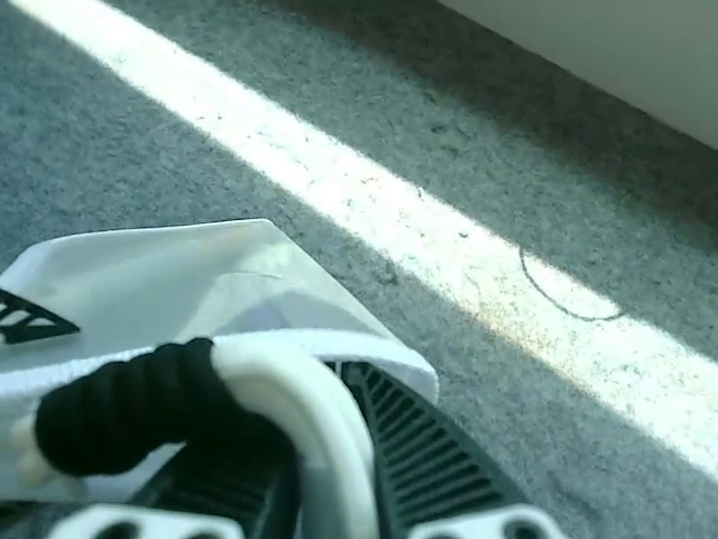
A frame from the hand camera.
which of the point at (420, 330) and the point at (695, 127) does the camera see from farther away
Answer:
the point at (695, 127)
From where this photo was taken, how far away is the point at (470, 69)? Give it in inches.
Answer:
about 16.7 in
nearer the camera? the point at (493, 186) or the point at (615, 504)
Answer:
the point at (615, 504)
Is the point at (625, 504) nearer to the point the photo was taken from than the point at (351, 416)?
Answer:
no
